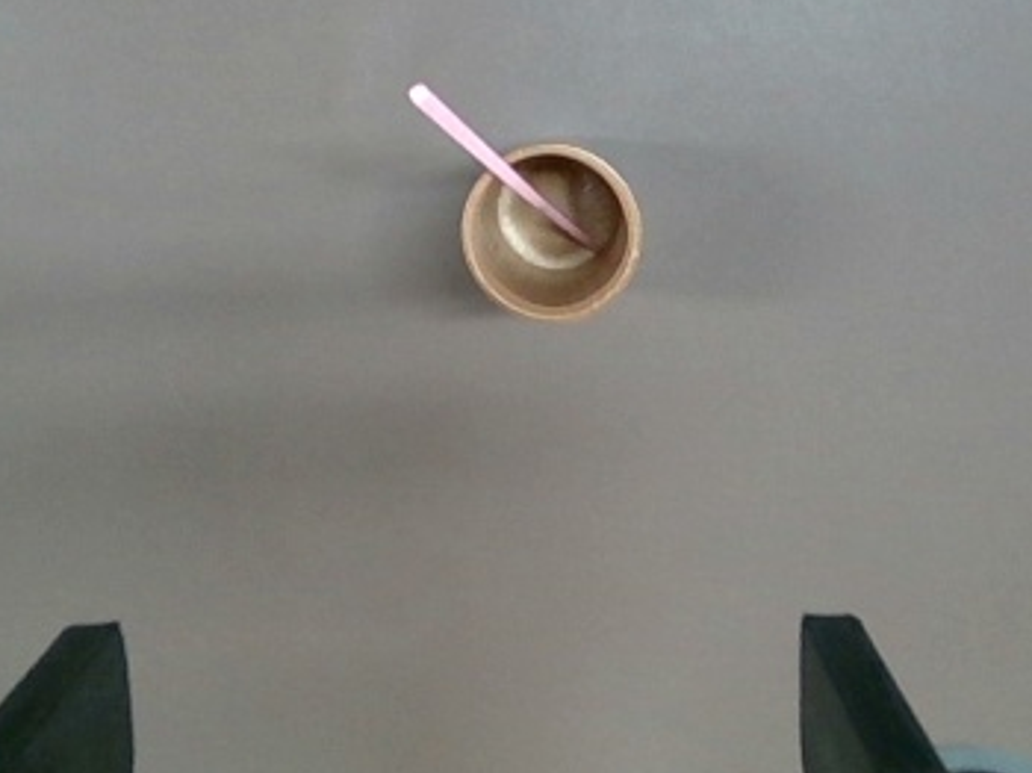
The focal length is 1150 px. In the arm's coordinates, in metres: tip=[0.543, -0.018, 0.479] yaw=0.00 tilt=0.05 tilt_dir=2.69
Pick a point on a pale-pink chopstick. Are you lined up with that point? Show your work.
Pale-pink chopstick: pixel (490, 160)
Spot straight below the gripper: (553, 254)
Offset right in the image: about -0.026 m
Offset up in the image: about 0.055 m
Image right, in the arm's axes = (cos(yaw), sin(yaw)) = (cos(0.00), sin(0.00)) = (1.000, 0.000)
Image up, in the arm's axes = (-sin(yaw), cos(yaw)) = (0.000, 1.000)
Move = offset right * image right + offset up * image up = -0.026 * (1.000, 0.000) + 0.055 * (0.000, 1.000) = (-0.026, 0.055) m
New position = tip + move = (0.543, -0.018) + (-0.026, 0.055) = (0.517, 0.037) m
Distance to move = sqrt((-0.026)^2 + 0.055^2) = 0.061 m
Lined up (within 0.02 m)? 0.061 >= 0.02, so no
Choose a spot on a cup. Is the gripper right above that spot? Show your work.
Cup: pixel (549, 278)
Spot straight below the gripper: (553, 254)
Offset right in the image: about -0.001 m
Offset up in the image: about -0.010 m
Image right, in the arm's axes = (cos(yaw), sin(yaw)) = (cos(0.00), sin(0.00)) = (1.000, 0.000)
Image up, in the arm's axes = (-sin(yaw), cos(yaw)) = (0.000, 1.000)
Move = offset right * image right + offset up * image up = -0.001 * (1.000, 0.000) + (-0.010) * (0.000, 1.000) = (-0.001, -0.010) m
New position = tip + move = (0.543, -0.018) + (-0.001, -0.010) = (0.542, -0.028) m
Distance to move = sqrt((-0.001)^2 + (-0.010)^2) = 0.010 m
Lined up (within 0.02 m)? 0.010 < 0.02, so yes
